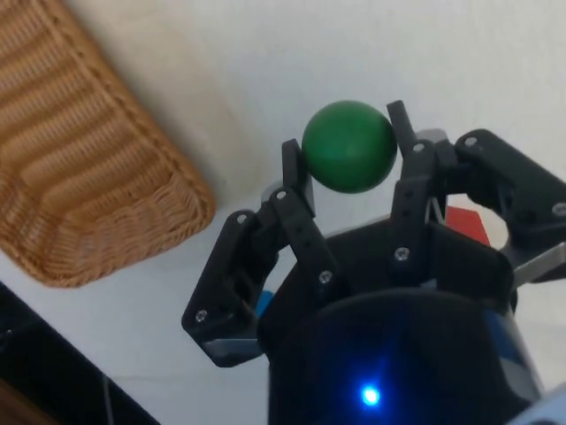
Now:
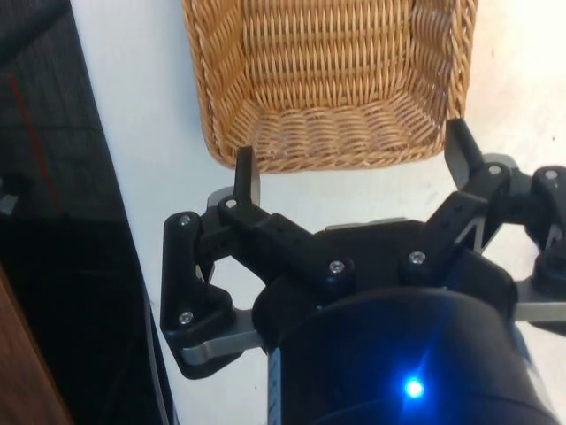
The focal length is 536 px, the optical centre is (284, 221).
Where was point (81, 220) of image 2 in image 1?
hidden
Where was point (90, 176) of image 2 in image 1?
hidden
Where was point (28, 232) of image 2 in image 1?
hidden
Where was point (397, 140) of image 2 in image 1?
[178, 218]
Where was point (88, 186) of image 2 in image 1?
hidden
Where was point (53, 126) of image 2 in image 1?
hidden
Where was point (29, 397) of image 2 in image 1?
out of view
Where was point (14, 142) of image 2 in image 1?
hidden
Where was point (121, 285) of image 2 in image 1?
hidden
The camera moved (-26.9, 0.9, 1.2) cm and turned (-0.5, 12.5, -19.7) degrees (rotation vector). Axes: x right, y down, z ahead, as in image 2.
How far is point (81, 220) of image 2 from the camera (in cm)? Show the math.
In image 1: hidden, so can't triangulate
Depth by eye ≈ 162.3 cm
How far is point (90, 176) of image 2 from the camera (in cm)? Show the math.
In image 1: hidden, so can't triangulate
Depth by eye ≈ 151.3 cm
